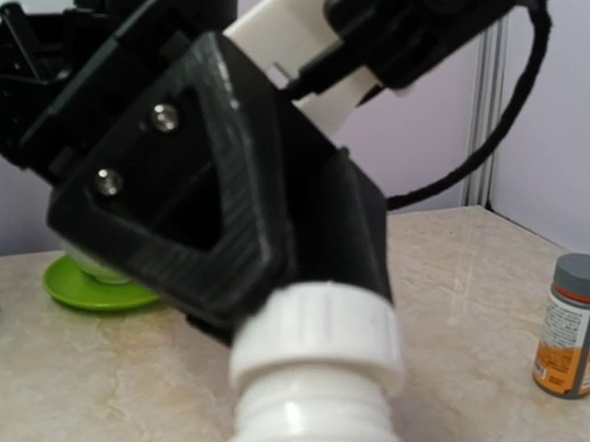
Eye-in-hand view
Range to the spot at pixel (264,268)?
a. 13.2 cm
b. 25.9 cm
c. 18.5 cm
d. 9.4 cm
d
In terms of distance to the camera, which is greater: the spot at pixel (416,259) or the spot at pixel (49,390)?
a. the spot at pixel (49,390)
b. the spot at pixel (416,259)
b
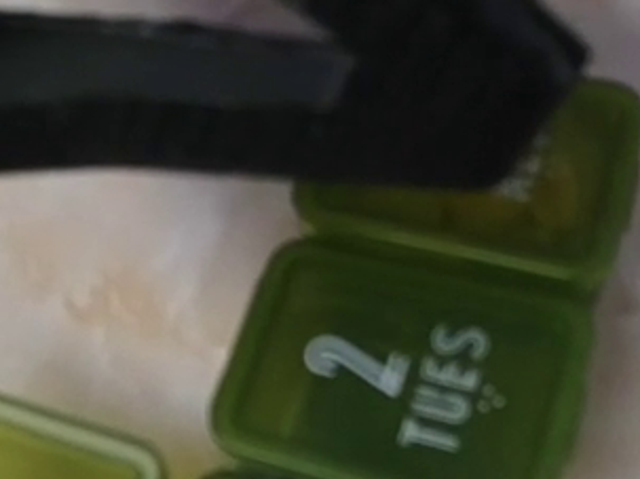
Range to the spot at pixel (400,345)?
a. 12.1 cm
b. 6.8 cm
a
In terms of distance to the camera, which is greater: the spot at pixel (546,68) or the spot at pixel (377,370)?
a. the spot at pixel (546,68)
b. the spot at pixel (377,370)
b
